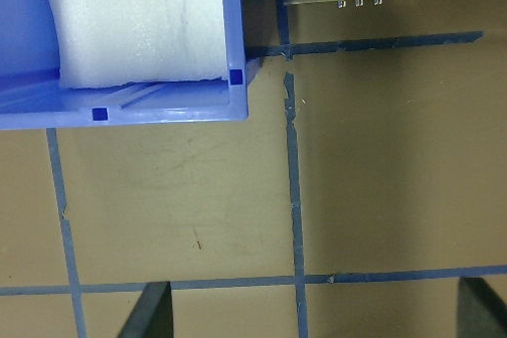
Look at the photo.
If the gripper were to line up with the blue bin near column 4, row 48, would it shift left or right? Left
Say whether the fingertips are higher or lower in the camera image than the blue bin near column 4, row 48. Lower
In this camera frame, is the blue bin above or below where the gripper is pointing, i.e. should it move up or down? Up
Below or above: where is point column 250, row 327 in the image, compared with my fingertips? Below
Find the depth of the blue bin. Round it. 36 cm
